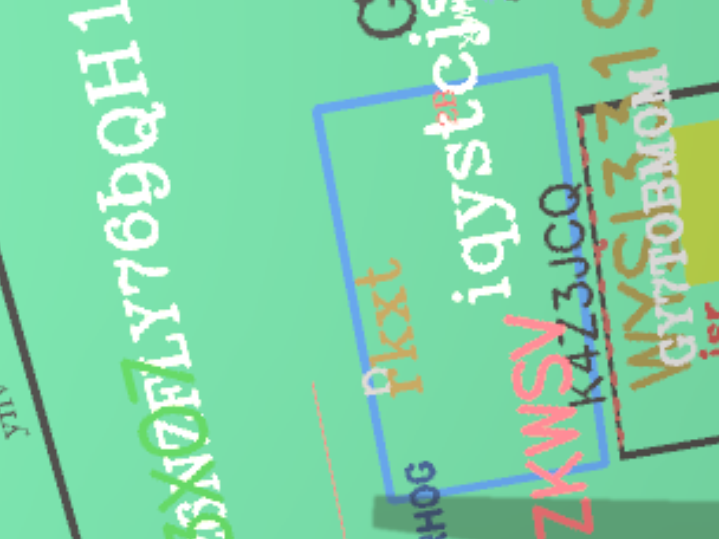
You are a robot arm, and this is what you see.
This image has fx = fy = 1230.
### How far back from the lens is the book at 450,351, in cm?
16.1

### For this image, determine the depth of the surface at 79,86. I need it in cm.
15.3

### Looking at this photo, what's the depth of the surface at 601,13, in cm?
15.1

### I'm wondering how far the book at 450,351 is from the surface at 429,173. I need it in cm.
2.4

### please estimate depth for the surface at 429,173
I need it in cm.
15.5

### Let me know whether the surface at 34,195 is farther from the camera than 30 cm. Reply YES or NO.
NO.

